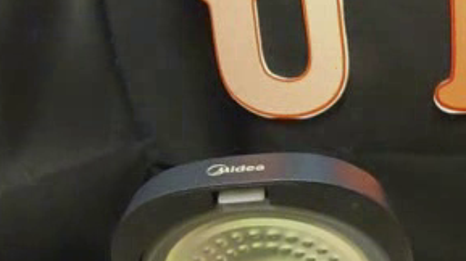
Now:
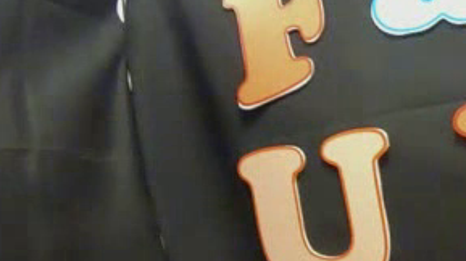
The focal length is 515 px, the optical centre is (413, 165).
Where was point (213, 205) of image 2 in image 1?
[169, 24]
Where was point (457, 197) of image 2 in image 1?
[422, 22]
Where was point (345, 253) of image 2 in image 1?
[302, 75]
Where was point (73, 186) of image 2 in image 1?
[26, 20]
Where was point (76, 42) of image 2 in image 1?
out of view
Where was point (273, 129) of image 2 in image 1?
out of view
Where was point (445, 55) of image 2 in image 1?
out of view
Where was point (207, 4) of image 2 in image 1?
out of view
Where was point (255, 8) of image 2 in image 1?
out of view
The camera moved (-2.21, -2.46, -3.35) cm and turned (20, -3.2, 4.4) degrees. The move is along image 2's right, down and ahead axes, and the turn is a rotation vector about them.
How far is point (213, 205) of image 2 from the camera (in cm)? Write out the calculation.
In image 1: (169, 24)
Lens distortion: too large to triangulate
Estimated depth ≈ 102.6 cm
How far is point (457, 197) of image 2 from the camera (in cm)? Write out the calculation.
In image 1: (422, 22)
Lens distortion: too large to triangulate
Estimated depth ≈ 79.7 cm
